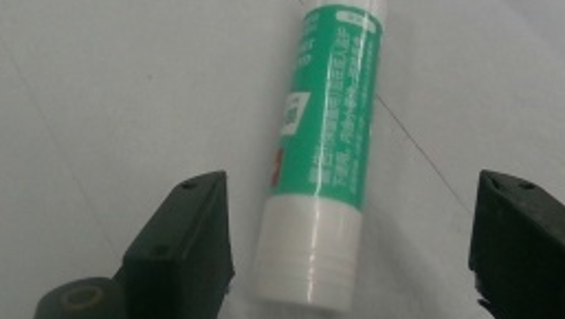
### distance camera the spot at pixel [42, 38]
165 mm

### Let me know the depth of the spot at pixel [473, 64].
154 mm

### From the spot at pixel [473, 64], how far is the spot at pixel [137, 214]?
116 mm

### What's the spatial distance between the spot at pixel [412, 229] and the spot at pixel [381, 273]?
16 mm

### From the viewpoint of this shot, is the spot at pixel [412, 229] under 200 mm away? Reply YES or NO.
YES

